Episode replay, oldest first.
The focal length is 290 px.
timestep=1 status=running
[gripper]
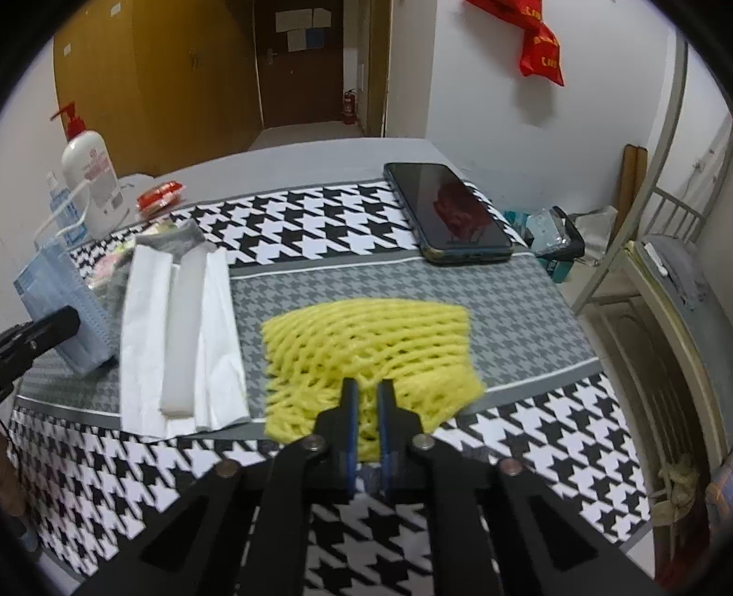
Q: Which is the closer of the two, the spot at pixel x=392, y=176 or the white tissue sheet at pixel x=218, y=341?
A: the white tissue sheet at pixel x=218, y=341
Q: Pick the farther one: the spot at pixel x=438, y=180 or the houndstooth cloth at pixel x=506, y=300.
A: the spot at pixel x=438, y=180
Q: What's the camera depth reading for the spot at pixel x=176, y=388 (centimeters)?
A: 12.1cm
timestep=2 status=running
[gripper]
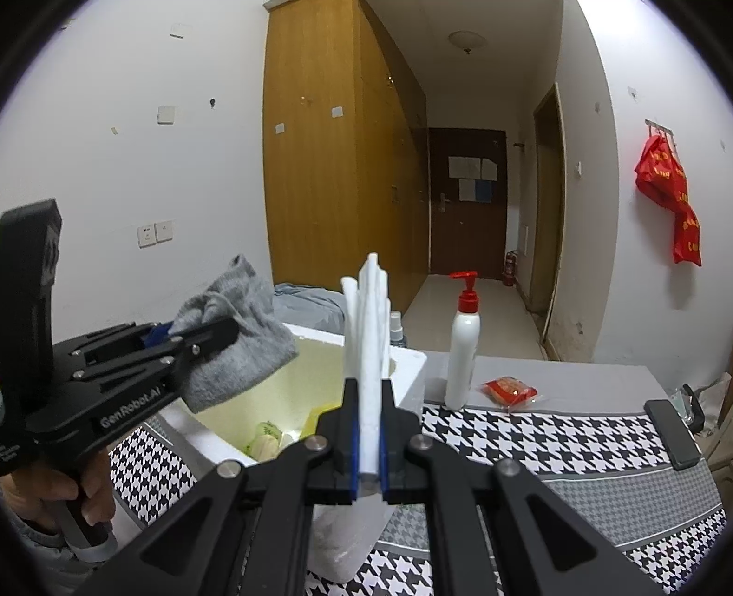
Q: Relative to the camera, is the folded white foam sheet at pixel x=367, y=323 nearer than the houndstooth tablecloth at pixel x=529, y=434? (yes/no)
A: yes
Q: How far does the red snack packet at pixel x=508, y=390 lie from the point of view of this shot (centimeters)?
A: 37.9cm
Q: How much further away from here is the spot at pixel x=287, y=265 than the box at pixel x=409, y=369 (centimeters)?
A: 143.3cm
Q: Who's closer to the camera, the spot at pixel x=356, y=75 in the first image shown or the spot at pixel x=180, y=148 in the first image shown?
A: the spot at pixel x=180, y=148 in the first image shown
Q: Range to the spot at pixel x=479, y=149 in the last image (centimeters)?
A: 314.5cm
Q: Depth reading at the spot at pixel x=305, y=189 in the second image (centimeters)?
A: 144.9cm
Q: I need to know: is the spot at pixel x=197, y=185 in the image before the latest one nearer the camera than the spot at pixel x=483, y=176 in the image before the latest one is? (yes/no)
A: yes
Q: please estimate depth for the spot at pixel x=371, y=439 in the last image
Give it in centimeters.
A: 8.3cm
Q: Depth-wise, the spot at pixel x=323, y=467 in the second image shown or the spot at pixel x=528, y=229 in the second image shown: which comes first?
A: the spot at pixel x=323, y=467 in the second image shown
